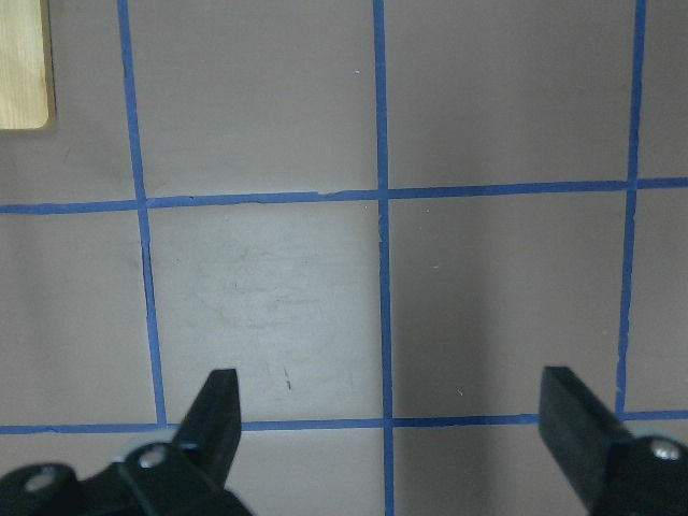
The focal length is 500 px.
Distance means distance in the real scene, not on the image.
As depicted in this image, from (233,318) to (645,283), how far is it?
1.385 ft

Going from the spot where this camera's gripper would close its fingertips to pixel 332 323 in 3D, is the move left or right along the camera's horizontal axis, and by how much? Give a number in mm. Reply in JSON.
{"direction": "left", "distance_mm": 32}

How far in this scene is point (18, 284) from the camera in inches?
20.64

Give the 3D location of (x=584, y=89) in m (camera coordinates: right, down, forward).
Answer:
(0.222, -0.160, 0.481)

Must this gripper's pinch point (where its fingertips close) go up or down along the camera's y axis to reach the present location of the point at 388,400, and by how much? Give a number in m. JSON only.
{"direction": "down", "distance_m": 0.114}

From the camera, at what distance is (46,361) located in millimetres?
537

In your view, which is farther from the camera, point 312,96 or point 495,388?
point 495,388

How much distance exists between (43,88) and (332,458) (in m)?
0.477

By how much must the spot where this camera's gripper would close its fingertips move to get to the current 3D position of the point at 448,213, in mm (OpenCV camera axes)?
(84, -81, 343)

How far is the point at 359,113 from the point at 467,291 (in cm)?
20.9

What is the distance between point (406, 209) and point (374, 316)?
4.54 inches

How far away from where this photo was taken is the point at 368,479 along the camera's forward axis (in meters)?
0.548

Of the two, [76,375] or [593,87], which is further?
[76,375]

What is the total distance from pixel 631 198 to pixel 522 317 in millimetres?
158

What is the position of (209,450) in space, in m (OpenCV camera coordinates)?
(-0.033, 0.045, 0.117)

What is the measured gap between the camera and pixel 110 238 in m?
0.515

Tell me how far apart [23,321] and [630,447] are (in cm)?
59.0

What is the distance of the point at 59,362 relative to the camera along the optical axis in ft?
1.760

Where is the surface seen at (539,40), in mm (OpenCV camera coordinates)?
(176, -205, 475)

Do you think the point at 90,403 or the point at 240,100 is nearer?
the point at 240,100

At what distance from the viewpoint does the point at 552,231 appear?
502 mm

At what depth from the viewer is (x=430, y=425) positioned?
0.536 metres

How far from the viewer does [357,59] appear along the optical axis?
1.583ft

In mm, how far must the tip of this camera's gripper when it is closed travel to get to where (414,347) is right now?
373

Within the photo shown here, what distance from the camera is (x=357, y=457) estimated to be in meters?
0.544
